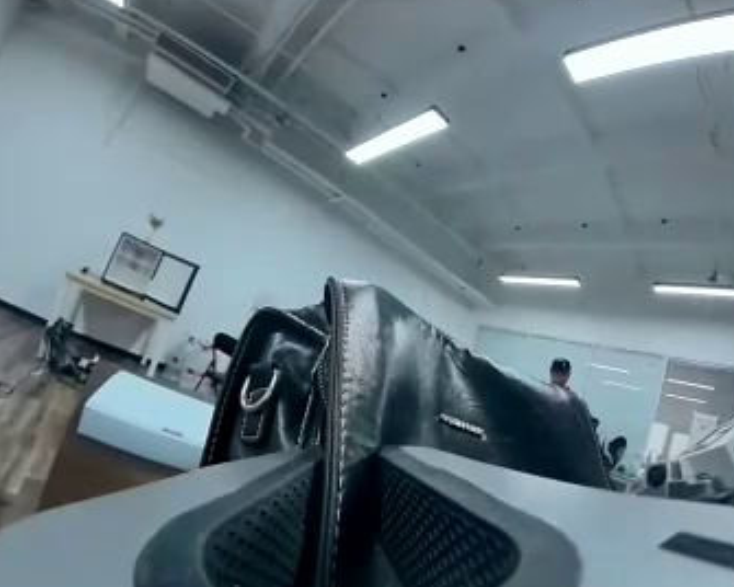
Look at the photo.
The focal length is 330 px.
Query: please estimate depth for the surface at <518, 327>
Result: ~570 centimeters.
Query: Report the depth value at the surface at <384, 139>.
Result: ~274 centimeters.
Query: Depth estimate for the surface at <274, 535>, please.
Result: ~7 centimeters.
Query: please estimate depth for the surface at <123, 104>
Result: ~284 centimeters.
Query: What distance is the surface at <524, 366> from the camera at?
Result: ~529 centimeters.
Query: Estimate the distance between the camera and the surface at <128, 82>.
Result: ~282 centimeters.
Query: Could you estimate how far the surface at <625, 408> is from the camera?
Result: ~392 centimeters.
